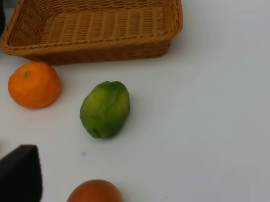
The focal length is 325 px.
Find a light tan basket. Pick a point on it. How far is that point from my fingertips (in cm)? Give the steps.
Where the fingertips would meet: pixel (159, 155), depth ~ 12.0 cm
Light tan basket: pixel (95, 25), depth ~ 63.6 cm
Ahead = object depth - fingertip depth = 63.6 - 12.0 = 51.6 cm
Right of the fingertips ~ -11.4 cm
Down from the fingertips ~ -12.6 cm
Straight-line distance = sqrt(ahead**2 + right**2 + down**2) = sqrt(51.6**2 + (-11.4)**2 + (-12.6)**2) = 54.3 cm
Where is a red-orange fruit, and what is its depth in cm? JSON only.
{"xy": [94, 191], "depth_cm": 34.9}
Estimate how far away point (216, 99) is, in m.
0.481
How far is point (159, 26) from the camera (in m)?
0.611
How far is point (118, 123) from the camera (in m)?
0.434
